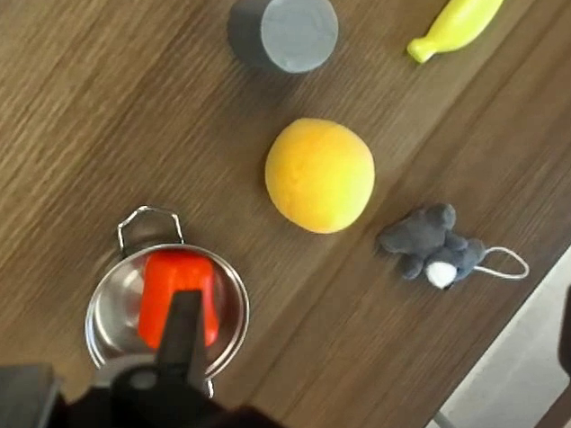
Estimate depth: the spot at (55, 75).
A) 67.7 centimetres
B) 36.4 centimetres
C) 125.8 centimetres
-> B) 36.4 centimetres
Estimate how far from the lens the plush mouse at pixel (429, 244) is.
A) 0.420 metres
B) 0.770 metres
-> A) 0.420 metres
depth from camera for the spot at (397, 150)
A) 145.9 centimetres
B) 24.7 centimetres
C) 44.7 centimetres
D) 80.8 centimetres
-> C) 44.7 centimetres
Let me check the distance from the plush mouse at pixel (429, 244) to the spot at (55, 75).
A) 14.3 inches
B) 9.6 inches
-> B) 9.6 inches
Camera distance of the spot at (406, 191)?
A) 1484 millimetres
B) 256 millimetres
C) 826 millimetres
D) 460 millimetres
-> D) 460 millimetres
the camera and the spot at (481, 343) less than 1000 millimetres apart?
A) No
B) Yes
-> B) Yes
